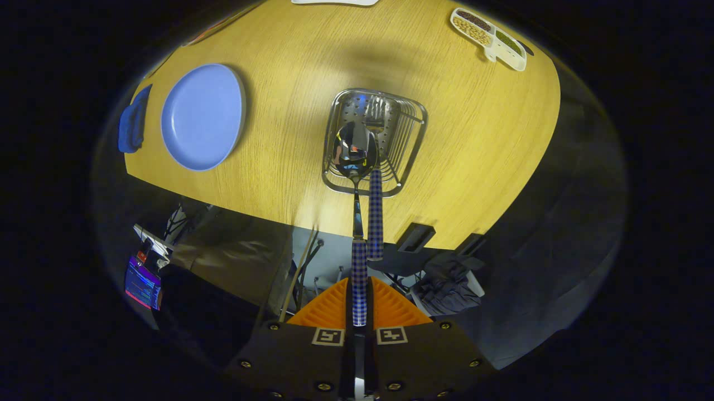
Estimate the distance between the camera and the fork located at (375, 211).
Roughly 141 mm
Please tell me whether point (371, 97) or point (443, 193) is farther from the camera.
Point (443, 193)
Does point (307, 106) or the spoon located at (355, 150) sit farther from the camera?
Point (307, 106)
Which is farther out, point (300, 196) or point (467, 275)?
Point (467, 275)
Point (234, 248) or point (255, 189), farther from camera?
Point (234, 248)
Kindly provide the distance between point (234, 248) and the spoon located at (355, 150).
Roughly 473 mm
